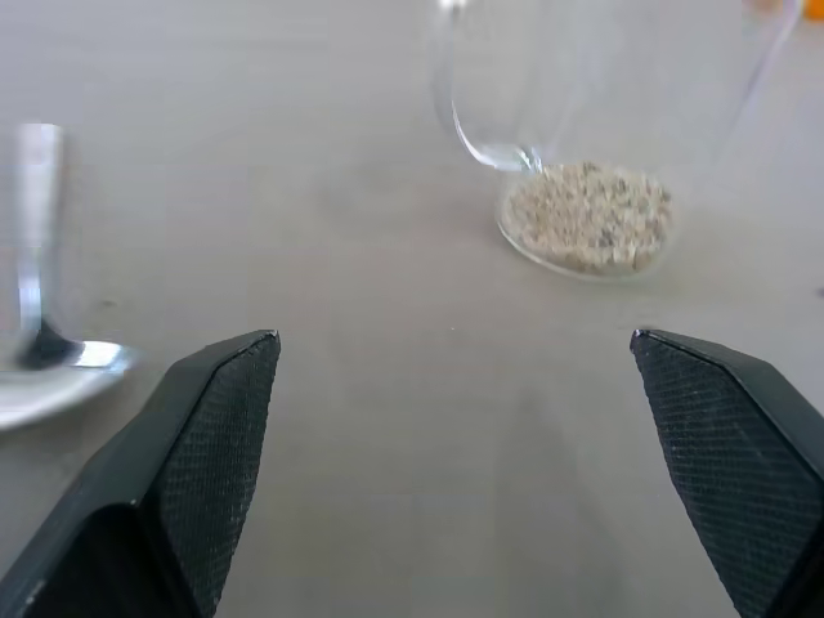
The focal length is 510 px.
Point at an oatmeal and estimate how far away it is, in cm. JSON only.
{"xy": [587, 216], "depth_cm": 18.0}
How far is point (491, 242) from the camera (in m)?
0.171
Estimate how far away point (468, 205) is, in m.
0.185
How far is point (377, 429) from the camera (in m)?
0.114
